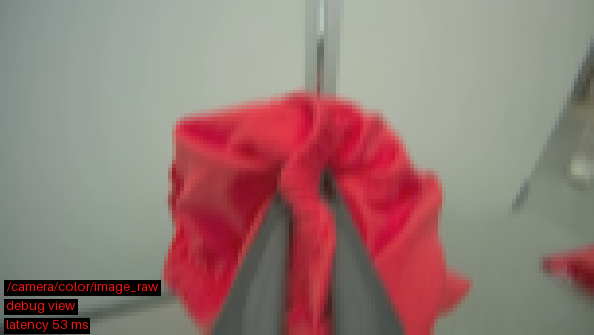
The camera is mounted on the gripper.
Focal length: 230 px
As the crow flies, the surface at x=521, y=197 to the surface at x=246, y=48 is 114.3 cm.
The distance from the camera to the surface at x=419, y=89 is 58.3 cm.
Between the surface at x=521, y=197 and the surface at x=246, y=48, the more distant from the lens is the surface at x=521, y=197.
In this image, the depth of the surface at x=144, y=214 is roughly 57.1 cm.
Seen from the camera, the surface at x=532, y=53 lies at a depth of 60.6 cm.
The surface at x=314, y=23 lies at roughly 47.1 cm from the camera.
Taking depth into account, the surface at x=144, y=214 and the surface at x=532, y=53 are 115.2 cm apart.
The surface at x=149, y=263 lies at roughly 63.7 cm from the camera.
